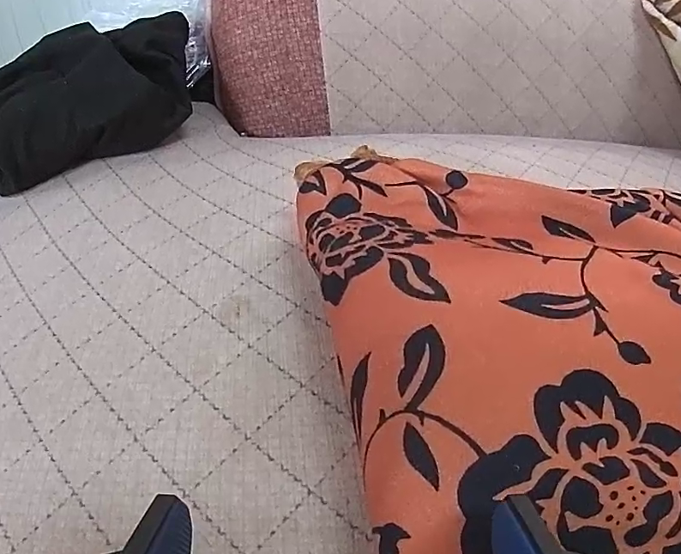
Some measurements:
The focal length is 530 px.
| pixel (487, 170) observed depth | 37.2 cm |
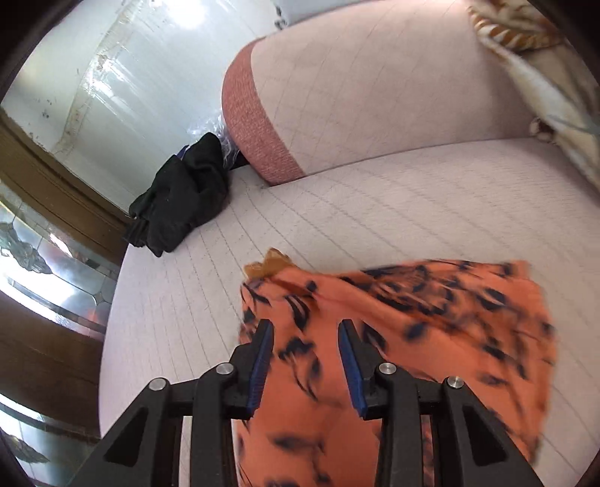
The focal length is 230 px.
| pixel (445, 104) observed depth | 18.6 cm |
